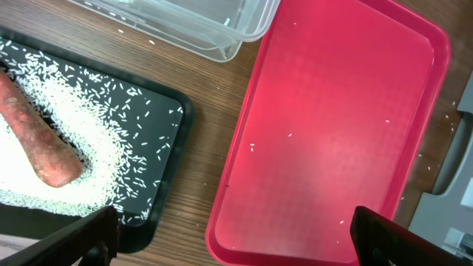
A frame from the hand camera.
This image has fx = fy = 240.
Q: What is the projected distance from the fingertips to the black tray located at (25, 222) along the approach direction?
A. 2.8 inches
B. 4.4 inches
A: B
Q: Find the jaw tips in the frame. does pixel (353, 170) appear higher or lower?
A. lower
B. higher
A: B
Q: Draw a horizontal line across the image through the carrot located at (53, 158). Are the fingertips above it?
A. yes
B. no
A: B
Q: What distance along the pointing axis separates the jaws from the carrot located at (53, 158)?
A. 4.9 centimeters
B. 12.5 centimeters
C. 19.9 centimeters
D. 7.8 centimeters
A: B
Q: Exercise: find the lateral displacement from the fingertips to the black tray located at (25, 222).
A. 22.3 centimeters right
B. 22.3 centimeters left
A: B
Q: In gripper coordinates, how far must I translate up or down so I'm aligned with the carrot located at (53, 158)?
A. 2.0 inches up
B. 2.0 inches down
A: B
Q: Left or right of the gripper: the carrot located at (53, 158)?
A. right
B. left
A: B
